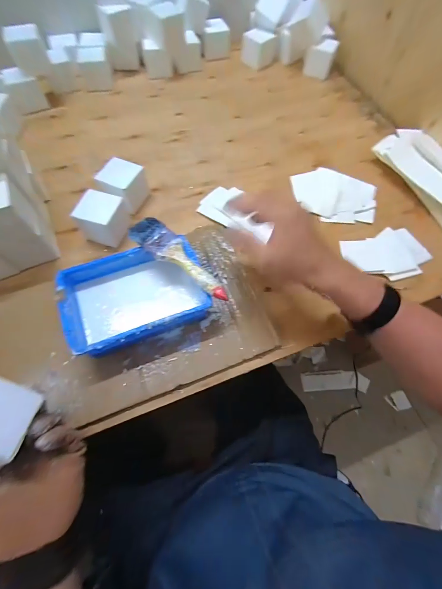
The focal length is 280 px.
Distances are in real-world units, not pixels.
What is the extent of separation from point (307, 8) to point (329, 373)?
46.92 inches

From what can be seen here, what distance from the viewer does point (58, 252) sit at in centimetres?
49.4

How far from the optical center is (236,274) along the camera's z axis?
1.598 feet

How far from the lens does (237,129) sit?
0.69 metres

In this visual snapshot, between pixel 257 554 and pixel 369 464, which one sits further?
pixel 369 464

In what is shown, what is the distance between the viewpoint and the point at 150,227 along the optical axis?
0.43 m

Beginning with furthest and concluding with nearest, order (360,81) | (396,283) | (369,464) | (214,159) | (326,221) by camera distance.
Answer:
(369,464) > (360,81) > (214,159) > (326,221) > (396,283)

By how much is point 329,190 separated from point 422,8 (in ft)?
1.37

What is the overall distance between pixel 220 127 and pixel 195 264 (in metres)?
0.47

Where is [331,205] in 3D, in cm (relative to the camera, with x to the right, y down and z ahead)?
(22.5, -18.2, 56.3)

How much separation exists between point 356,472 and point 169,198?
1.21 meters

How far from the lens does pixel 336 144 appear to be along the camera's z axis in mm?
659

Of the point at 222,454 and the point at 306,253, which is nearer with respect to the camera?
the point at 306,253

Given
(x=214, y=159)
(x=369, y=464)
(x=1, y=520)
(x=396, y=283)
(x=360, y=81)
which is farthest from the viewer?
(x=369, y=464)

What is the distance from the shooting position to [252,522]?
334 mm

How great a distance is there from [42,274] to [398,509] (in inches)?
52.95

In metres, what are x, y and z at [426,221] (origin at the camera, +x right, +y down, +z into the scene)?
(0.415, -0.147, 0.555)

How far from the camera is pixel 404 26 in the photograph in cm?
60.7

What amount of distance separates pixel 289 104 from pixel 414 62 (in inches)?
10.99

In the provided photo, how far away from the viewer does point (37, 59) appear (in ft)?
2.00

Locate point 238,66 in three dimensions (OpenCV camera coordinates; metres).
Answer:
(0.050, -0.660, 0.798)

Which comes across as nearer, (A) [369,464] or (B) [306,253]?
(B) [306,253]

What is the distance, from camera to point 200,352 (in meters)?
0.43
